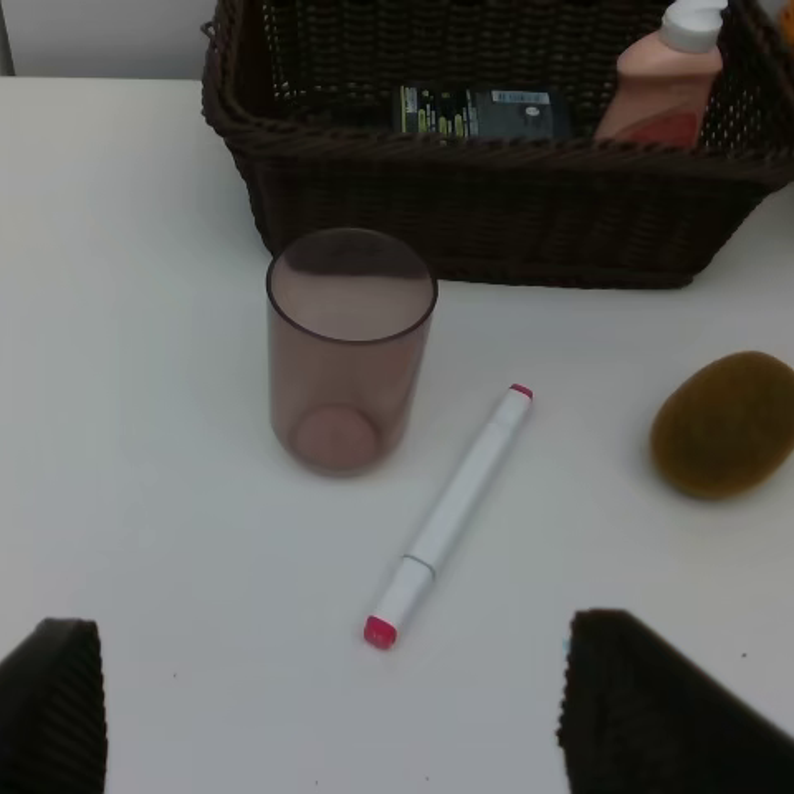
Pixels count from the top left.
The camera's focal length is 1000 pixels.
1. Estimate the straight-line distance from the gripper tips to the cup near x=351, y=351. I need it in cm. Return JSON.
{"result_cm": 26.5}
